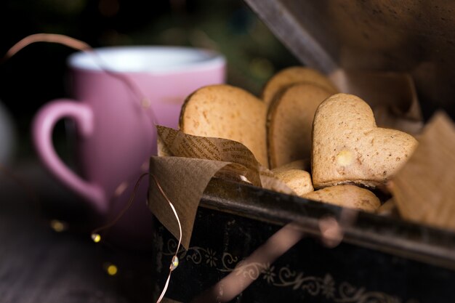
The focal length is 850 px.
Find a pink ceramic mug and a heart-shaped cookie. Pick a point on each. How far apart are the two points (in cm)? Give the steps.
Pink ceramic mug: pixel (121, 119), depth ≈ 49.3 cm
Heart-shaped cookie: pixel (355, 144), depth ≈ 38.5 cm
Difference across the image ≈ 11.9 cm
Depth difference = 49.3 - 38.5 = 10.8 cm
Distance = √(difference across the image² + depth difference²) = √(11.9² + 10.8²) = 16.1 cm
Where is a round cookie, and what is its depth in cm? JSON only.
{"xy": [227, 117], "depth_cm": 43.7}
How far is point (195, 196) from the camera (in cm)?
36.7
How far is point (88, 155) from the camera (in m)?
0.505
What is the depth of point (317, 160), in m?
0.386
